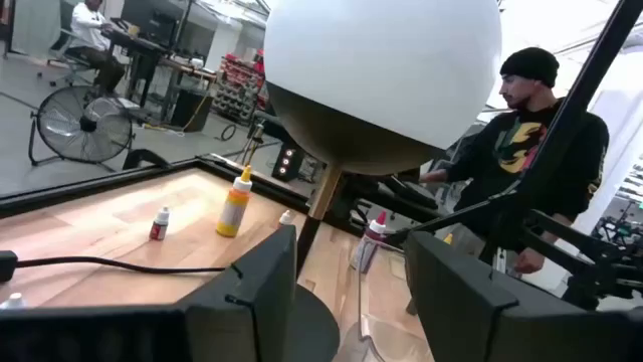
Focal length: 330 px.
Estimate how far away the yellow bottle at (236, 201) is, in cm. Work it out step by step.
Real span ≈ 13.1 cm
Edges: (224, 235), (249, 166)
Apparent span = sqrt((249 - 224)^2 + (235 - 166)^2) = 73 px
Depth = focal length * real span / apparent span = 330 * 13.1 / 73 = 59.2 cm
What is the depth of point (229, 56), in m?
4.542
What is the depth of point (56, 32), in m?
3.832
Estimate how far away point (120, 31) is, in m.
3.206
